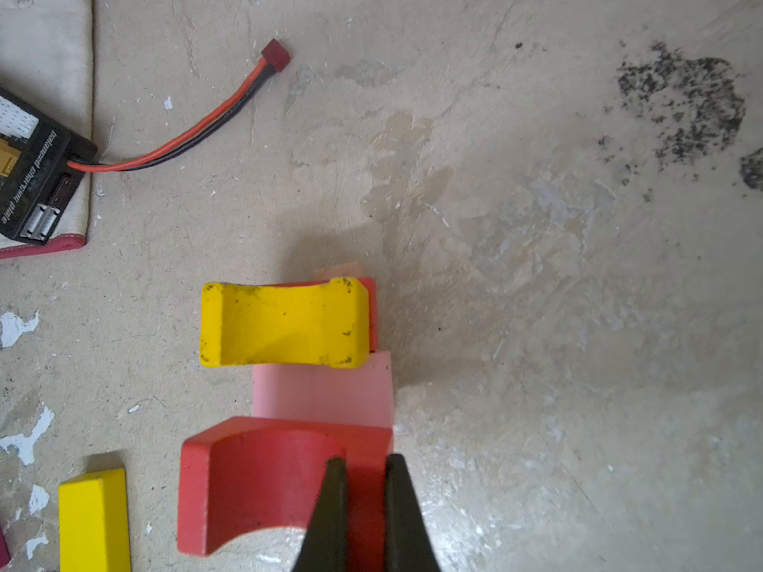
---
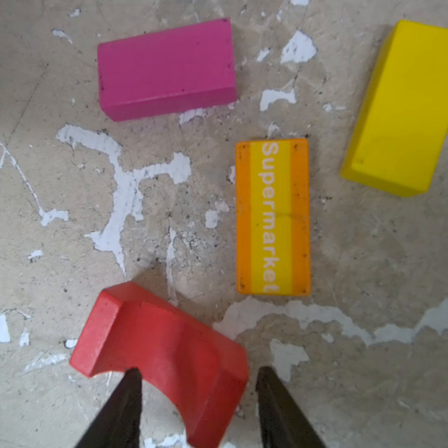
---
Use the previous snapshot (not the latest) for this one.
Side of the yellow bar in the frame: left.
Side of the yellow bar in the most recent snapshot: right.
